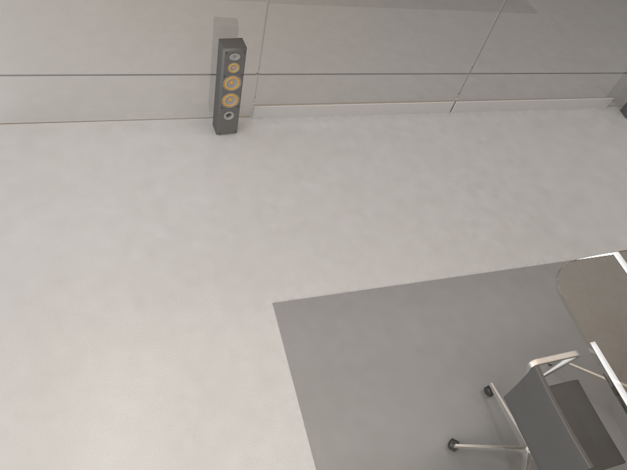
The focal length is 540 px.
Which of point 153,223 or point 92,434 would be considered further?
point 153,223

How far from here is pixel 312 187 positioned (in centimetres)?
374

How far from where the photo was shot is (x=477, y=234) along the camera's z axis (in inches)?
149

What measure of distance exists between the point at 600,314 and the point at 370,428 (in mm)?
1263

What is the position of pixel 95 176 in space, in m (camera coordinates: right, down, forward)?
(-1.37, -0.37, 3.42)

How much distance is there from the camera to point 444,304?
336 cm

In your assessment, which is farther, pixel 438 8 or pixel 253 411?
pixel 438 8

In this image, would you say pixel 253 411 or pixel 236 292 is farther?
pixel 236 292

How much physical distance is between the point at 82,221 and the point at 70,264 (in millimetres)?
306

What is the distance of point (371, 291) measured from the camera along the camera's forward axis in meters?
3.31

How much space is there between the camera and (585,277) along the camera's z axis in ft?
8.97

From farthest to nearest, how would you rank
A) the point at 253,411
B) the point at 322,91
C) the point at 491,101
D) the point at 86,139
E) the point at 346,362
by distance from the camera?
1. the point at 491,101
2. the point at 322,91
3. the point at 86,139
4. the point at 346,362
5. the point at 253,411

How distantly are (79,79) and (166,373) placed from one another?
1953 mm

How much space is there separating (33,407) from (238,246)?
1.37 metres

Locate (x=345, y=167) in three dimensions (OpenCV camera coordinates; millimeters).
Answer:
(228, -490, 3930)

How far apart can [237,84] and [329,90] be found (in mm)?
790

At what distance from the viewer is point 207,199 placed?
3.49 meters

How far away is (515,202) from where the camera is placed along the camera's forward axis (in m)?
4.07

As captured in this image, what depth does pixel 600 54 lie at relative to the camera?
453cm

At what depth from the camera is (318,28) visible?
358cm

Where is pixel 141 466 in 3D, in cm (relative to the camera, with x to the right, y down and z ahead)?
(-78, 105, 247)

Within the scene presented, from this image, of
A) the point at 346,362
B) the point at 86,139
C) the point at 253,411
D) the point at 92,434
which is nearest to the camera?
the point at 92,434

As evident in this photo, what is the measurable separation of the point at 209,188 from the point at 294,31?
117 cm
